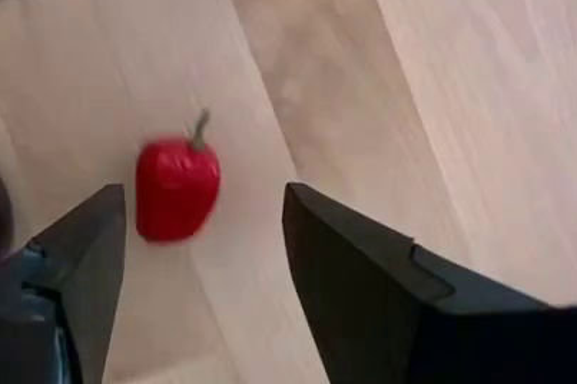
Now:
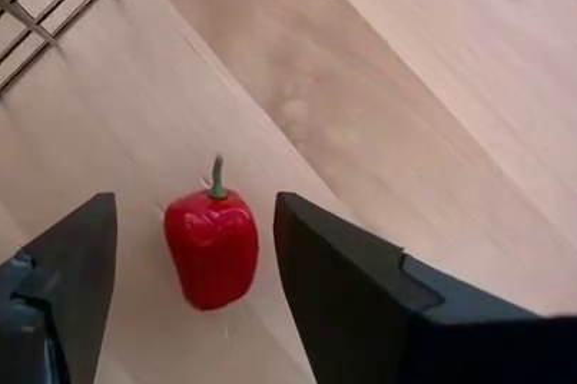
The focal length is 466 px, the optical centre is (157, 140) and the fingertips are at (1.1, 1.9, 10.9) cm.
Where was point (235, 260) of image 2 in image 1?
[192, 206]
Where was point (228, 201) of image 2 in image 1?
[203, 154]
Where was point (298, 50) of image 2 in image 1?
[315, 34]
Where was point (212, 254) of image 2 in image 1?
[173, 197]
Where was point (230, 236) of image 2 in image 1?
[195, 186]
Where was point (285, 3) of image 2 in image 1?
out of view
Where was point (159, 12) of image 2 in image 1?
out of view
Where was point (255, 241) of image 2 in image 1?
[215, 196]
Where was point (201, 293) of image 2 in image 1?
[152, 227]
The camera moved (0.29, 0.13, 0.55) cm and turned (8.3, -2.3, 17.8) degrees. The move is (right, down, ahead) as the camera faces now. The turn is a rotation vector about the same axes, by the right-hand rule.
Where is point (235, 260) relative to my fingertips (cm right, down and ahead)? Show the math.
In image 1: (192, 206)
Lens distortion: small
Corrected for the turn = (192, 206) rotated by (-8.3, 2.3, -17.8) degrees = (242, 259)
Parallax in x = 242 − 235 = 7 px, too small to triangulate
Depth ≈ 13.5 cm
Right of the camera = (x − centre x) × depth ÷ focal length = (235 − 157) × 13.5 ÷ 466 = 2.3 cm
Down from the camera = (y − centre y) × depth ÷ focal length = (260 − 140) × 13.5 ÷ 466 = 3.5 cm
From the fingertips = (right, down, depth) − fingertips = (2.3, 3.5, 13.5) − (1.1, 1.9, 10.9) = (1.2, 1.6, 2.6) cm
Is that point where the fingertips would close? no
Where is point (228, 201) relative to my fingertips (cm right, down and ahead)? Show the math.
In image 1: (203, 154)
Lens distortion: small
Corrected for the turn = (203, 154) rotated by (-8.3, 2.3, -17.8) degrees = (235, 203)
Parallax in x = 235 − 228 = 7 px, too small to triangulate
Depth ≈ 14.0 cm
Right of the camera = (x − centre x) × depth ÷ focal length = (228 − 157) × 14.0 ÷ 466 = 2.1 cm
Down from the camera = (y − centre y) × depth ÷ focal length = (201 − 140) × 14.0 ÷ 466 = 1.8 cm
From the fingertips = (right, down, depth) − fingertips = (2.1, 1.8, 14.0) − (1.1, 1.9, 10.9) = (1.0, -0.1, 3.1) cm
Is that point where the fingertips would close? no
